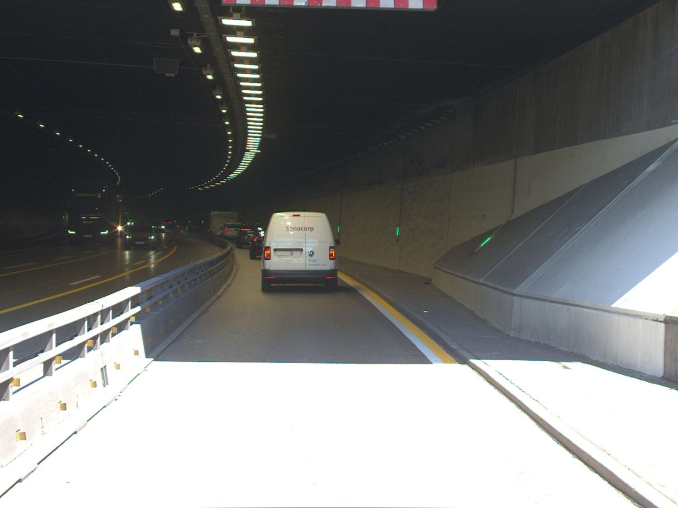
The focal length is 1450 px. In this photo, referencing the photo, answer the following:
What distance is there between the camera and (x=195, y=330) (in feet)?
66.7

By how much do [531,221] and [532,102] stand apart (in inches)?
117

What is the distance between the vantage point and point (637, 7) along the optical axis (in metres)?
22.1

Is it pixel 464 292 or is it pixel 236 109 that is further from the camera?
pixel 236 109

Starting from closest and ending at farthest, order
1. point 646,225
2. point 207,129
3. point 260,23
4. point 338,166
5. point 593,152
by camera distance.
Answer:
point 646,225 < point 260,23 < point 593,152 < point 207,129 < point 338,166

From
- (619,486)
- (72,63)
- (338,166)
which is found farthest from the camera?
(338,166)

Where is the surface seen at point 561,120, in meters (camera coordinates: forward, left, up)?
(28.30, -4.33, 2.58)

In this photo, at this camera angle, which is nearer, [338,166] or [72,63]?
[72,63]

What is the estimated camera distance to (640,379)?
14668 millimetres

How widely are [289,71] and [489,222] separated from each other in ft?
20.5

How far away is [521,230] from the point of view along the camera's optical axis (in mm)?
29310

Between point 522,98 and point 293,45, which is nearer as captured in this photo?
point 293,45

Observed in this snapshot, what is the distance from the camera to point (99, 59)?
32.9m

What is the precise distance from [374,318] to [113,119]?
32493mm

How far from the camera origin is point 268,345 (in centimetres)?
1840

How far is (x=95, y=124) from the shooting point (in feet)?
191

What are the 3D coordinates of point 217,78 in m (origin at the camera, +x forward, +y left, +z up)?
(36.14, 3.03, 4.34)

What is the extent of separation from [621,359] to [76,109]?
119 ft

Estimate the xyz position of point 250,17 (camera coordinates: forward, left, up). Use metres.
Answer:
(23.95, 1.47, 3.88)

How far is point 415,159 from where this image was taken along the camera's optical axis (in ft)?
164

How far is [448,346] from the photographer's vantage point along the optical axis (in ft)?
59.7

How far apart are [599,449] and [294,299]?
19.5m

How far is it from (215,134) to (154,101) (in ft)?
50.2
